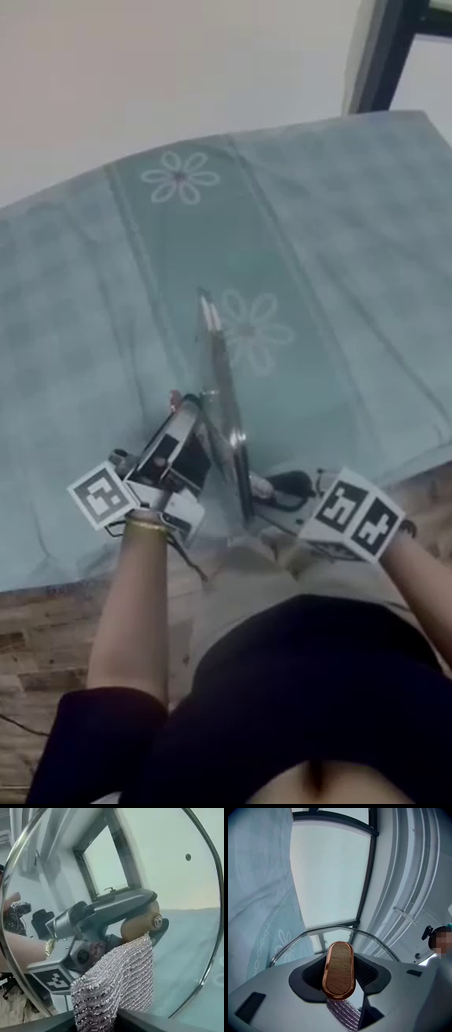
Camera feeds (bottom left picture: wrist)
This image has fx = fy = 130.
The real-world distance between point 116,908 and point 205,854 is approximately 39.1 inches.
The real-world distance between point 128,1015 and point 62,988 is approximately 4.3 inches.
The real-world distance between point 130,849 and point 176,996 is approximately 55.0 inches.
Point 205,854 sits 31.2 inches from the camera.
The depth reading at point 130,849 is 51.5 inches.
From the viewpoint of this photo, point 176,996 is 8.0 inches away.
